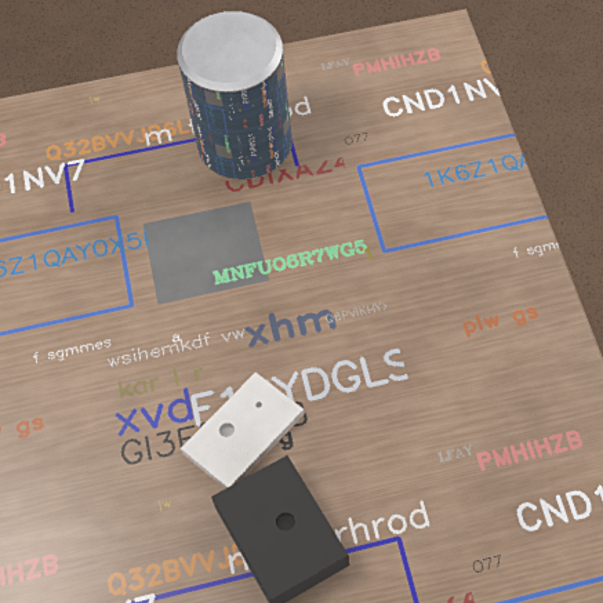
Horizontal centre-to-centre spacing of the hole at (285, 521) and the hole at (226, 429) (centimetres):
8
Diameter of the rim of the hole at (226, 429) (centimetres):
1
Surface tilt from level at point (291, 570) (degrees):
0
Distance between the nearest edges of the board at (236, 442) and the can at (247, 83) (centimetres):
17
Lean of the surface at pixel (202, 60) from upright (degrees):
90
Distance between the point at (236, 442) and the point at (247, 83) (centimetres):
25
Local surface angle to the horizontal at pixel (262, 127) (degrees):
90
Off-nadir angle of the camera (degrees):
31
